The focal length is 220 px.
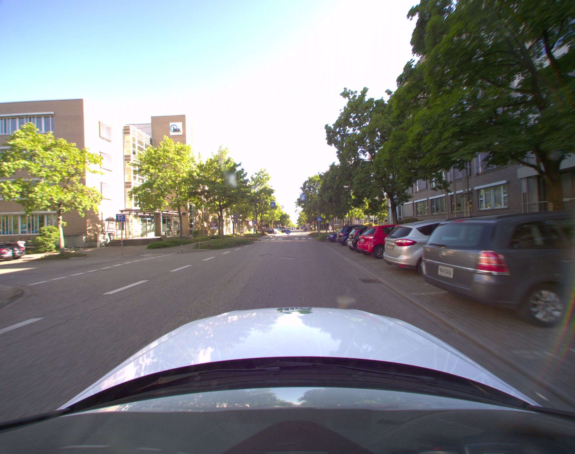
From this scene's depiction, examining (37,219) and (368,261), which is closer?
(368,261)

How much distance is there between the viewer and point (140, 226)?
3101 cm

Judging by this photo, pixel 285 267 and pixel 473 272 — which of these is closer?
pixel 473 272

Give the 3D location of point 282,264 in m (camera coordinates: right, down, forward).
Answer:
(-0.38, 1.60, 9.08)

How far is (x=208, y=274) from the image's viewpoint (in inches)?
300

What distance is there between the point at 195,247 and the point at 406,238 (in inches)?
716

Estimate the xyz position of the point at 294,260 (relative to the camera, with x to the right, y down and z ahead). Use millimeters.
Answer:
(150, 1588, 9949)

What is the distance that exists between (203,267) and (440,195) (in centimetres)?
2940

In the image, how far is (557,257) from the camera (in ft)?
10.1

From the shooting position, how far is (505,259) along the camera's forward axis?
3080 mm

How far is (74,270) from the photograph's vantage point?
10559mm

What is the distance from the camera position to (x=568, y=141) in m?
5.55

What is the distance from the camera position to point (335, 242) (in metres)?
20.2

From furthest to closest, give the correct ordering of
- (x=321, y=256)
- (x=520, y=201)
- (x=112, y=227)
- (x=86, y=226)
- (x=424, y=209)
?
1. (x=424, y=209)
2. (x=112, y=227)
3. (x=86, y=226)
4. (x=520, y=201)
5. (x=321, y=256)

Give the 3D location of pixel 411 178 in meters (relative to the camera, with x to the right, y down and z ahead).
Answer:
(5.81, -2.27, 10.45)

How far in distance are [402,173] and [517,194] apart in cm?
1540

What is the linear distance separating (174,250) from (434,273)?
63.5 ft

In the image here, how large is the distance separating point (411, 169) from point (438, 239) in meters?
7.22

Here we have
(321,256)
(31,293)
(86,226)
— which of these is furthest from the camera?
(86,226)

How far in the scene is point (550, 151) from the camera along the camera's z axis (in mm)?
5904

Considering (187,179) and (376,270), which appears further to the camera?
(187,179)

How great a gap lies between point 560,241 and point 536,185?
19413 mm

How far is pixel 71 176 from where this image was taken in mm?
17288
